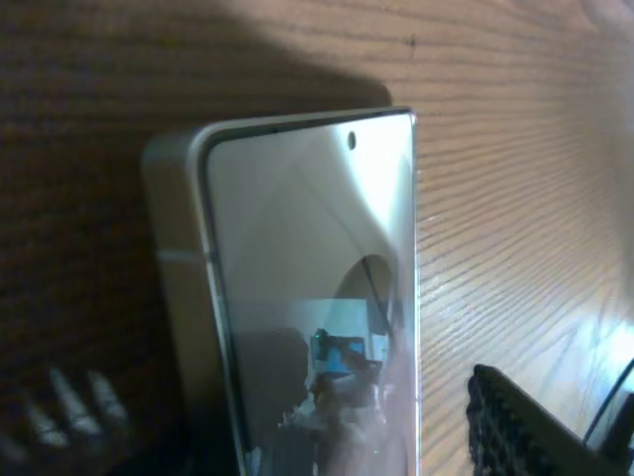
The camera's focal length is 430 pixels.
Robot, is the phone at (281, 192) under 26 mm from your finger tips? No
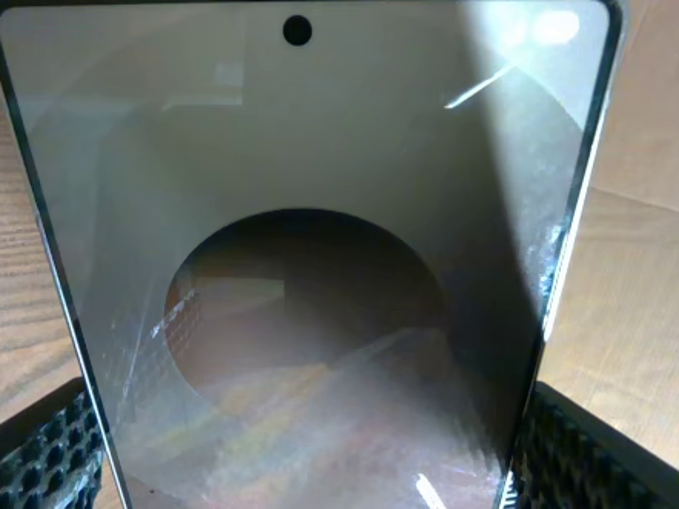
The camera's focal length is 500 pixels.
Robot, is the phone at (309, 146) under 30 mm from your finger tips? No
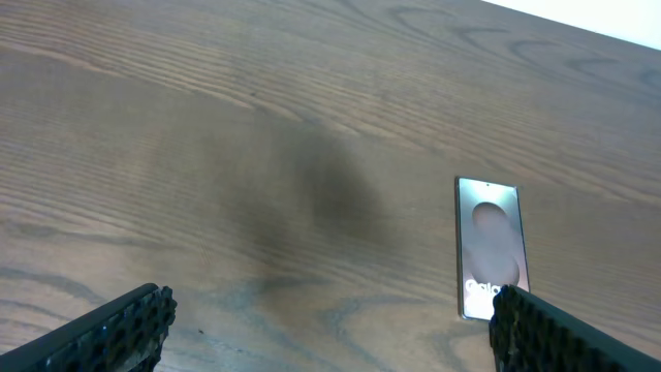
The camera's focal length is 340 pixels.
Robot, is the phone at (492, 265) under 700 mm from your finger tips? Yes
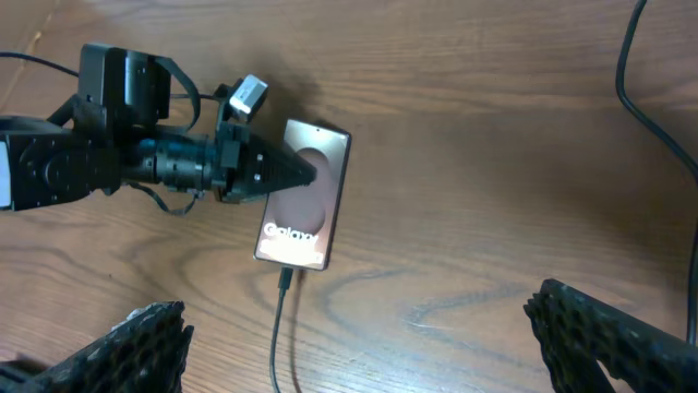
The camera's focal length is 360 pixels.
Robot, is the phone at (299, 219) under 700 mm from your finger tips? Yes
